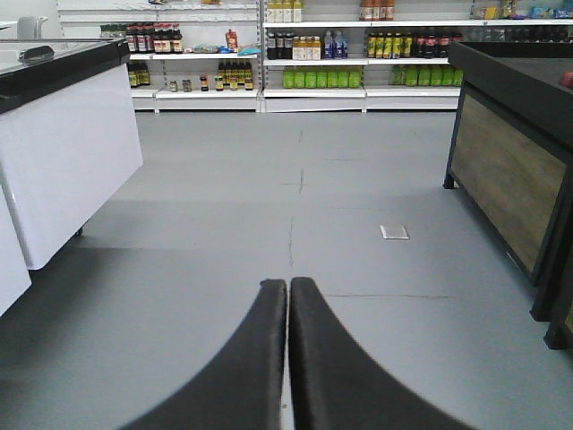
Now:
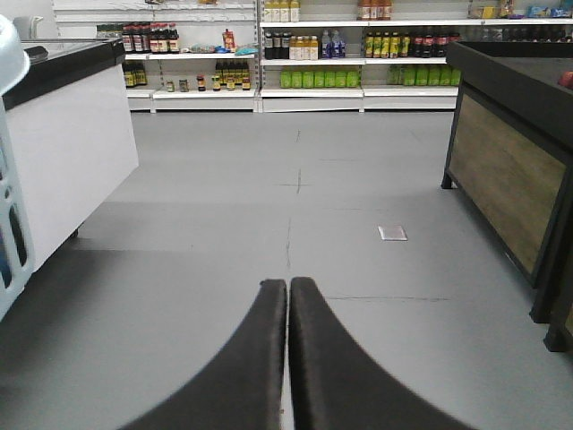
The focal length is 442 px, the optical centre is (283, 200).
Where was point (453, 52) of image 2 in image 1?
[455, 52]
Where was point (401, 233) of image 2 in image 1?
[403, 232]
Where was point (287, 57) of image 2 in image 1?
[290, 58]
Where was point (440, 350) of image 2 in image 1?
[441, 348]
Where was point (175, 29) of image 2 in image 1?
[178, 29]
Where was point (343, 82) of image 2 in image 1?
[345, 83]
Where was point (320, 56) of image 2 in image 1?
[322, 57]
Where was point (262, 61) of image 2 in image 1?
[265, 61]
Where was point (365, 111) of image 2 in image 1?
[368, 111]
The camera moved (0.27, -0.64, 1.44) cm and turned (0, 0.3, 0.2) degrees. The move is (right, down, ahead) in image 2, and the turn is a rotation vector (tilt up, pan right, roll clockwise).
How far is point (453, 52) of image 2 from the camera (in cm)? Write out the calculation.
Match in image 1: (455, 52)
Lens distortion: small
Corrected for the turn = (455, 52) rotated by (0, -0.3, -0.2) degrees = (452, 52)
Shift in x = 452 - 453 = -1 px, too small to triangulate
Estimated depth ≈ 209.7 cm
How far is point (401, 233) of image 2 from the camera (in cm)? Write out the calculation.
Match in image 1: (403, 232)
Lens distortion: small
Corrected for the turn = (403, 232) rotated by (0, -0.3, -0.2) degrees = (401, 232)
Shift in y = 232 - 233 = -1 px, too small to triangulate
Estimated depth ≈ 201.4 cm
